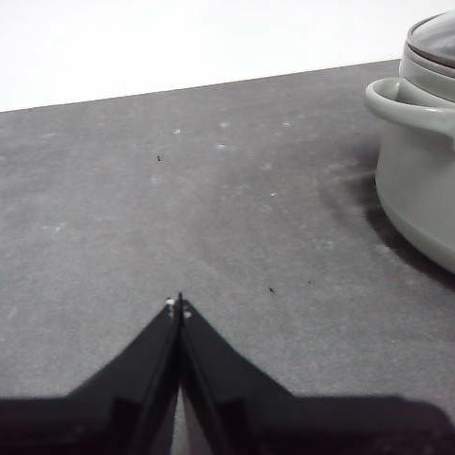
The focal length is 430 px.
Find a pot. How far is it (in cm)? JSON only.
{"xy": [431, 180], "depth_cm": 26.9}
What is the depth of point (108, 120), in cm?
65.8
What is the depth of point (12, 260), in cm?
38.1
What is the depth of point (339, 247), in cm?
34.4
